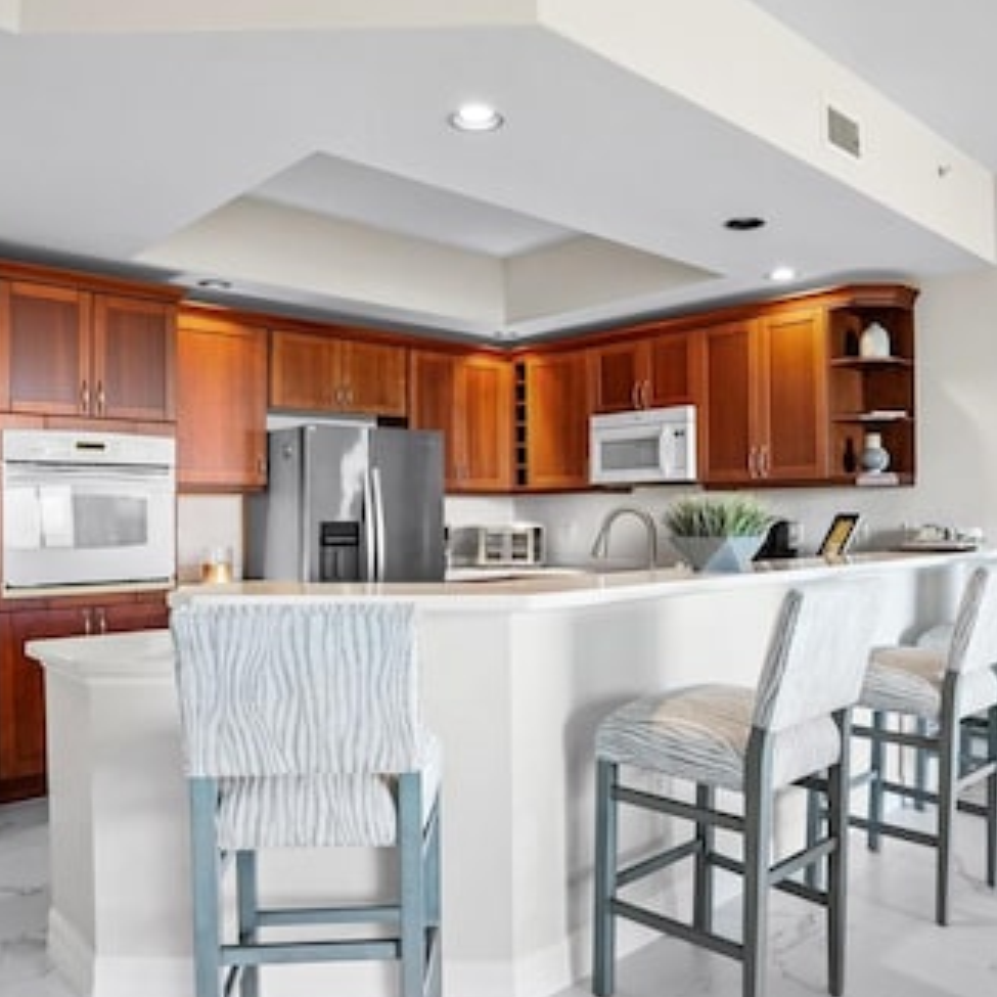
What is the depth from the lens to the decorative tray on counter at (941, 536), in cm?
419.1
